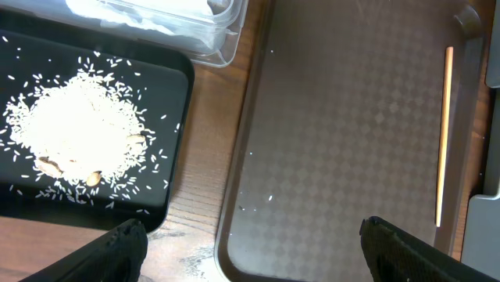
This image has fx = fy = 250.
> Do we move right or left to line up with the black tray @ (52, 42)?
left
> Forward distance along the tool axis, fingertips to the black tray @ (52, 42) in inches? Number only.
8.6
> How far forward along the approach axis does the dark brown serving tray @ (333, 165) sit relative to the gripper's fingertips in inches? Number only.
7.9
> Camera view: the dark brown serving tray @ (333, 165) left or right of the gripper?
right
> How far is the black tray @ (52, 42) from the tool's pointing line, up or down, in the wrist camera image in inches?
up by 1.9
